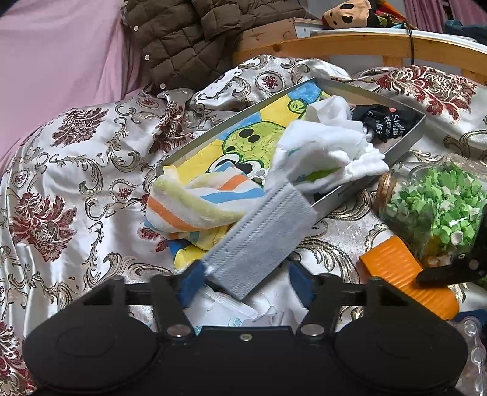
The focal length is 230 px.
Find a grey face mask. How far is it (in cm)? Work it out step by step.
Pixel: (271, 241)
Opposite edges: (217, 284), (304, 197)
Size in pixels = sqrt((304 - 217)**2 + (284 - 197)**2) = 123 px
Actual size ~ 8.3 cm
Depth = focal length * actual size / size in pixels = 230 * 8.3 / 123 = 15.5 cm
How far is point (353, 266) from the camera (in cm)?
19.1
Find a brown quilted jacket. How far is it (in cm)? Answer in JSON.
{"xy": [185, 39], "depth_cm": 60.8}
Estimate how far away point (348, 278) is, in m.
0.186
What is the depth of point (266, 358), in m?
0.052
